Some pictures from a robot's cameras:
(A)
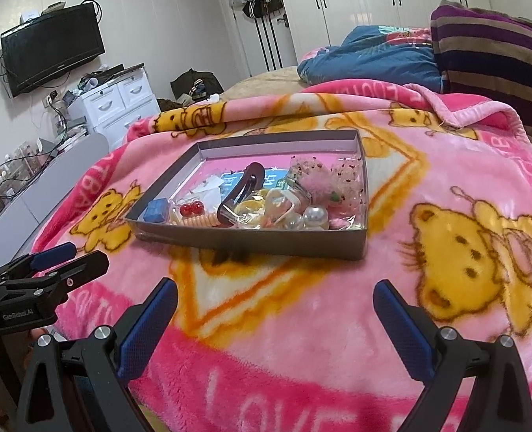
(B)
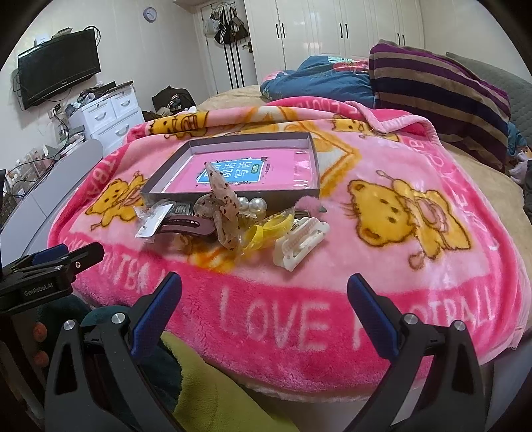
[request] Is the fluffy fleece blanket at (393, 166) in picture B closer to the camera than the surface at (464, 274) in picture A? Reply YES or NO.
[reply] NO
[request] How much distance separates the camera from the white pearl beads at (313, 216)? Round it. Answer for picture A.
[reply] 9 inches
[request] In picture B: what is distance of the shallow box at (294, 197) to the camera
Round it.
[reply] 11 inches
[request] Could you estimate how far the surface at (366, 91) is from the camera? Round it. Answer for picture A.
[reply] 19 inches
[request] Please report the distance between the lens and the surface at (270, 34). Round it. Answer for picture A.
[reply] 100 inches
